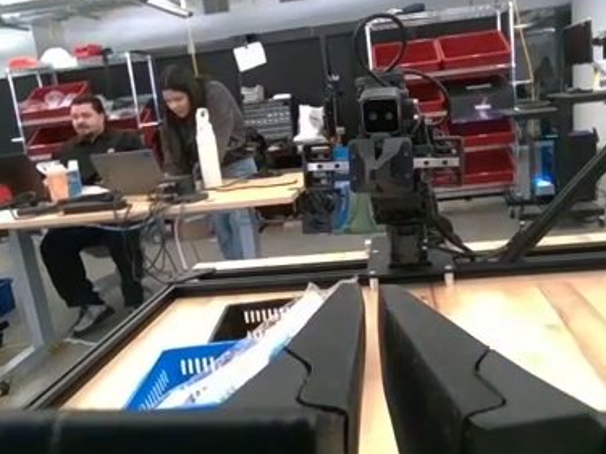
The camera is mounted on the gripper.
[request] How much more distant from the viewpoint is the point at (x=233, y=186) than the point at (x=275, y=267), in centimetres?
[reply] Depth difference is 155 cm.
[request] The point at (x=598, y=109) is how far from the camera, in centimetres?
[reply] Approximately 361 cm.
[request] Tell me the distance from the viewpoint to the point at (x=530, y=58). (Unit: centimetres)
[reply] The point at (x=530, y=58) sits about 398 cm away.
